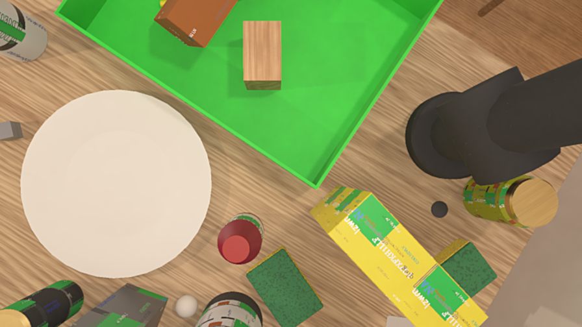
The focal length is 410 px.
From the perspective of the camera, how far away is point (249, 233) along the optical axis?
0.484 metres

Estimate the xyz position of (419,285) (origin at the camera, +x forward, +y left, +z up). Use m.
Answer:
(0.386, -0.120, -0.114)

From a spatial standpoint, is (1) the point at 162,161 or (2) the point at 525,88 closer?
(2) the point at 525,88

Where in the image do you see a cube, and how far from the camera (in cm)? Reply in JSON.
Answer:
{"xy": [10, 131], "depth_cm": 56.7}

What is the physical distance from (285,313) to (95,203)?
309mm

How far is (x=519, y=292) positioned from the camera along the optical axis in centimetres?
70.4

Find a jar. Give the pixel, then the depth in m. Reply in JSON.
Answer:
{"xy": [512, 201], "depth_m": 0.483}

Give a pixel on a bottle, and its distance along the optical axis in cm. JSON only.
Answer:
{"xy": [241, 239], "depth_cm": 45.7}

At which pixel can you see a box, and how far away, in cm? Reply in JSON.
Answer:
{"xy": [395, 260], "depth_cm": 38.6}

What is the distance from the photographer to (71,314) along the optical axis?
21.76 inches

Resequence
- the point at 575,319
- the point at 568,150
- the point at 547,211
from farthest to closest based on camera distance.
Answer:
the point at 568,150 > the point at 575,319 > the point at 547,211

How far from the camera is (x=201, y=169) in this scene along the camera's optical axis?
0.583m

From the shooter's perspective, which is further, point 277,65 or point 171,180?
point 171,180

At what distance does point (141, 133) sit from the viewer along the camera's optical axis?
0.591 meters

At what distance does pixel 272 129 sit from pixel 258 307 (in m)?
0.257

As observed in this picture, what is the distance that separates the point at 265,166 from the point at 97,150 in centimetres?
24.0

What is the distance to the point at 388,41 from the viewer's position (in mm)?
607

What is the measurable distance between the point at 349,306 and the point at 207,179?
275 mm

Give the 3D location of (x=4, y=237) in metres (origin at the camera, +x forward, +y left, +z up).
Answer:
(0.585, 0.406, -0.105)

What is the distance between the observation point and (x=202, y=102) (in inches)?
23.46

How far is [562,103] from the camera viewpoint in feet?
1.111
